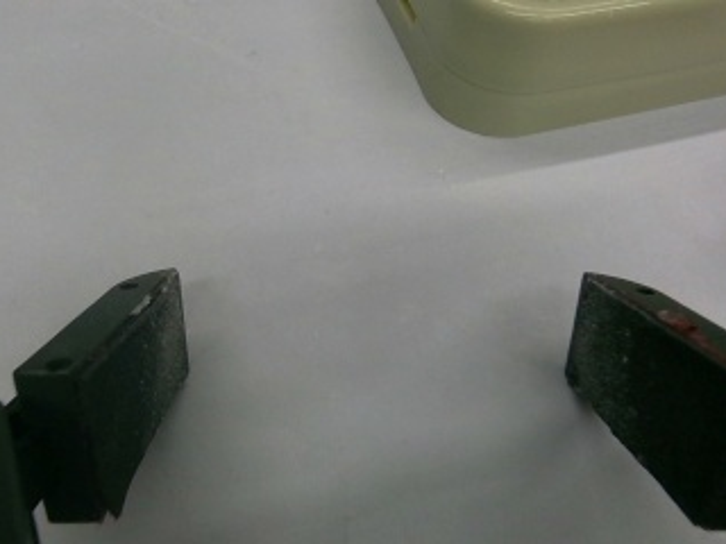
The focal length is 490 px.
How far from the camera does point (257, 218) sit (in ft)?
0.39

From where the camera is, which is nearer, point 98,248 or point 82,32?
point 98,248

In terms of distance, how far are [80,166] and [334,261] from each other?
0.07 m

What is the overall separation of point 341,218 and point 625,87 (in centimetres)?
8.1

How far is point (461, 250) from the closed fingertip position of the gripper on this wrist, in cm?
2.5

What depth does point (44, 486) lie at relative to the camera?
59 mm

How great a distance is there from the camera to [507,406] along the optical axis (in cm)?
10.0

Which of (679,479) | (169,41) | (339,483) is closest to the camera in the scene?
(679,479)

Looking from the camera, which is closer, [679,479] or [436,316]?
[679,479]

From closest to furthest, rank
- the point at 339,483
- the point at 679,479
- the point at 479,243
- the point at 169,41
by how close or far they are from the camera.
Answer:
the point at 679,479 → the point at 339,483 → the point at 479,243 → the point at 169,41

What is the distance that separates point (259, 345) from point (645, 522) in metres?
0.08

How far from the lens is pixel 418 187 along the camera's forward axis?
0.410ft

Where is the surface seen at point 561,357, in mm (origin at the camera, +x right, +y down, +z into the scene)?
(41, 18, 106)

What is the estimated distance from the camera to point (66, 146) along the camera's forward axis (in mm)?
125

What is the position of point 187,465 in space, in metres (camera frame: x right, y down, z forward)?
(-0.033, 0.037, 0.091)

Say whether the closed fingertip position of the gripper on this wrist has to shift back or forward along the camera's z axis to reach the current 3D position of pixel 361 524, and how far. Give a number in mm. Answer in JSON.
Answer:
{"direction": "back", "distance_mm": 25}

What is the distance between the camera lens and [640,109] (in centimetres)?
14.0

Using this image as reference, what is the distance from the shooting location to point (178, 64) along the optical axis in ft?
0.47

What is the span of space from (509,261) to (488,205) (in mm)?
16

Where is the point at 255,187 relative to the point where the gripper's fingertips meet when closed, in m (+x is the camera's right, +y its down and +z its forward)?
(-0.029, -0.029, 0.008)

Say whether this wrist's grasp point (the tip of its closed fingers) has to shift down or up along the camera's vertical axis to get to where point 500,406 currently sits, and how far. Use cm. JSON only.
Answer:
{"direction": "down", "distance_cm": 1.9}

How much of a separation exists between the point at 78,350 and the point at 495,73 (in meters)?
0.11

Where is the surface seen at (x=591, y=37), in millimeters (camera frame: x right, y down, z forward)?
(51, -53, 114)

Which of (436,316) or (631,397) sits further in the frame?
(436,316)

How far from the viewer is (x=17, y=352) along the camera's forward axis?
99mm

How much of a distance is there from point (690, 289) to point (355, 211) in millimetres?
78

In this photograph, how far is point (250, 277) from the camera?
0.362ft
